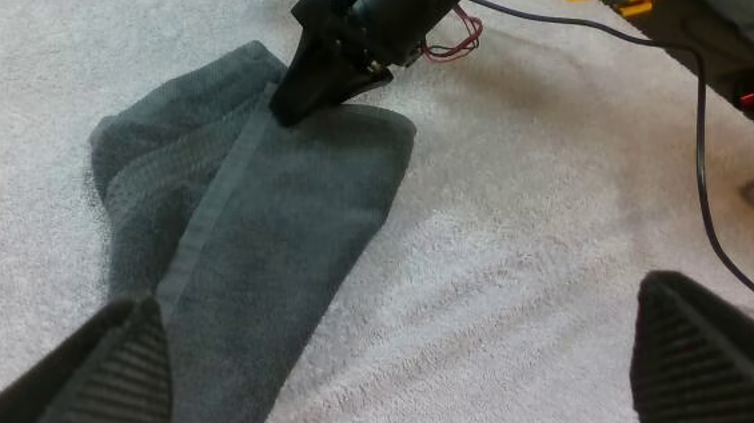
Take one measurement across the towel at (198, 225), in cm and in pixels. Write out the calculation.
True span ~ 16.7 cm
Edges: (92, 162), (327, 302)
Span in the image = sqrt((327 - 92)**2 + (302 - 162)**2) = 274 px
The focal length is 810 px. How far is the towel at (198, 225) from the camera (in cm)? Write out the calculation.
Distance = focal length * true span / span in the image = 810 * 16.7 / 274 = 49.4 cm
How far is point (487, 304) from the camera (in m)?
0.50
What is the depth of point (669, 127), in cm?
67.0
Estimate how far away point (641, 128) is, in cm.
66.0
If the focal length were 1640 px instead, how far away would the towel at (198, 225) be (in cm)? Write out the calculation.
Distance = focal length * true span / span in the image = 1640 * 16.7 / 274 = 100.0 cm
